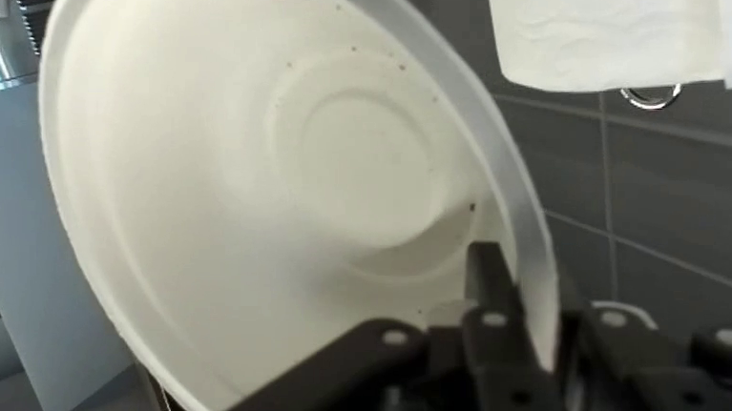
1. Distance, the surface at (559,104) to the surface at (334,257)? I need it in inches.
16 inches
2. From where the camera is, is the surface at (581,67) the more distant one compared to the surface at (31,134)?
no
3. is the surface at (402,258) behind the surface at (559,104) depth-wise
no
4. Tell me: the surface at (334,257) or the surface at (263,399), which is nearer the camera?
the surface at (263,399)
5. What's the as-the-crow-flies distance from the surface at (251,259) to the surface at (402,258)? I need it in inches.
2 inches
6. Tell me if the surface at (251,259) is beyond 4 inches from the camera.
yes
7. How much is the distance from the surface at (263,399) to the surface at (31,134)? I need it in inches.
79 inches
